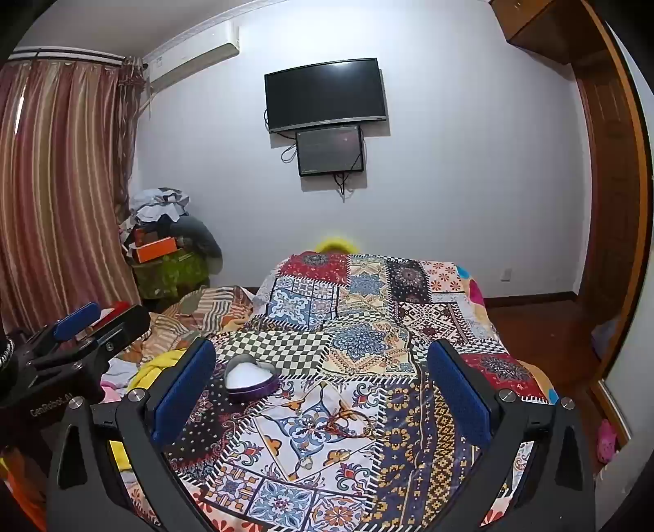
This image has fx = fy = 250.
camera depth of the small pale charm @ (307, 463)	26.3 cm
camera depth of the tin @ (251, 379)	41.1 cm
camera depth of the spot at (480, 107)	111.2 cm
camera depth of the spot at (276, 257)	176.3 cm
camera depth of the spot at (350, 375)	40.5 cm
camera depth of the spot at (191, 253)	165.8 cm
